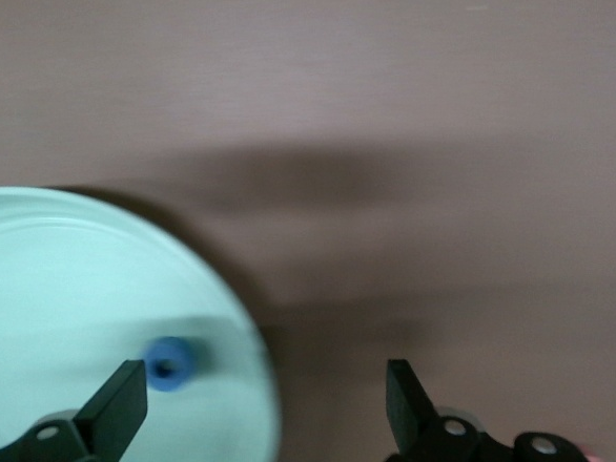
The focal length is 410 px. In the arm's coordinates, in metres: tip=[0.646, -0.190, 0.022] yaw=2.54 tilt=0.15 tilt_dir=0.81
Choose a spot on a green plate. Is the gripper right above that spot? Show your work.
Green plate: at (69, 284)
Where the gripper would land: (273, 329)
Error right in the picture ≈ -0.091 m
Error up in the picture ≈ 0.026 m
Picture right, in the arm's axes = (cos(yaw), sin(yaw)) = (cos(2.54), sin(2.54)) = (-0.824, 0.566)
Picture up, in the arm's axes = (-sin(yaw), cos(yaw)) = (-0.566, -0.824)
Move = error right × picture right + error up × picture up = -0.091 × (-0.824, 0.566) + 0.026 × (-0.566, -0.824) = (0.060, -0.073) m
Goal = tip + move = (0.646, -0.190) + (0.060, -0.073) = (0.706, -0.263) m
Length of the move = √(0.060² + (-0.073)²) = 0.094 m
Lined up (within 0.02 m)? 0.094 ≥ 0.02, so no
